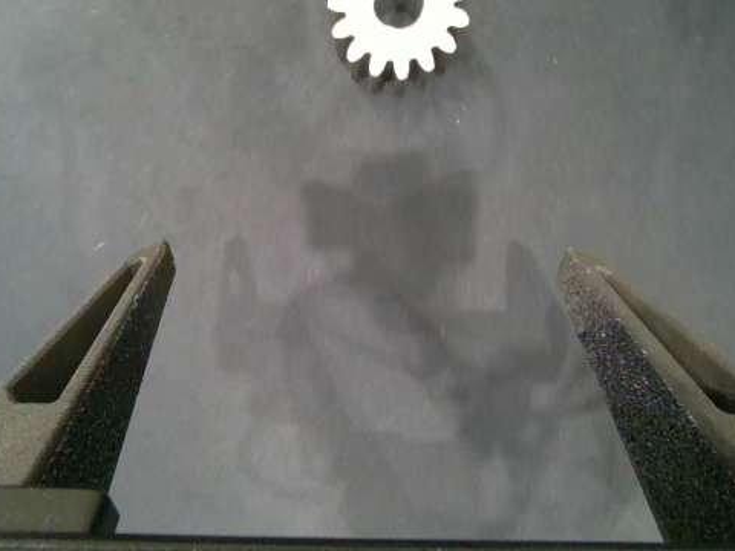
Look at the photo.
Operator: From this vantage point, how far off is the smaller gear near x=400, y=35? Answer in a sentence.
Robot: Looking through the camera, the smaller gear near x=400, y=35 is about 6 inches away.
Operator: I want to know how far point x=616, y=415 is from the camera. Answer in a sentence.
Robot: Measured from the camera, point x=616, y=415 is 4 inches away.
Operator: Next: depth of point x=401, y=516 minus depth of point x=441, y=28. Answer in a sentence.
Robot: The depth gap between point x=441, y=28 and the farther point x=401, y=516 is 2 inches.
